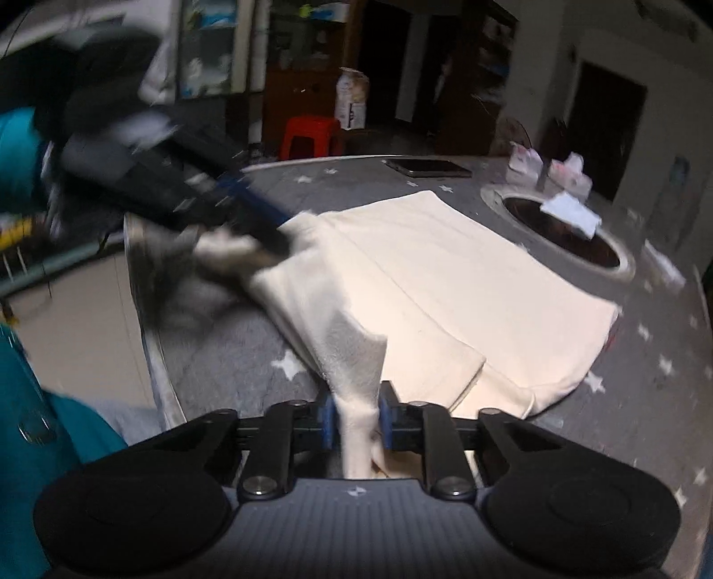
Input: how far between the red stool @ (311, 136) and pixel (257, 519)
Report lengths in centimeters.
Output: 214.8cm
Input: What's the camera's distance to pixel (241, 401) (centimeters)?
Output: 17.1cm
